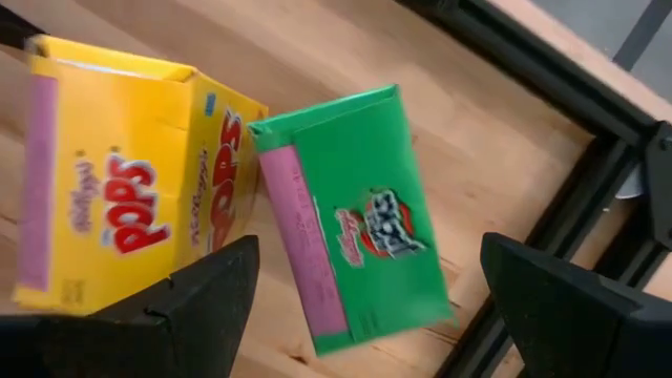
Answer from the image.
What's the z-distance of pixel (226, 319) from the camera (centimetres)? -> 7.9 cm
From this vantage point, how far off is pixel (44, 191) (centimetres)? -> 8.4 cm
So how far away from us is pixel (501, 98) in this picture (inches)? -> 8.6 in
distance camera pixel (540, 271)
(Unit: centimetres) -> 7.9 cm
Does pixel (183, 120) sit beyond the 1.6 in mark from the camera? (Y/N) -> Y
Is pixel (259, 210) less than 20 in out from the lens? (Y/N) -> Y
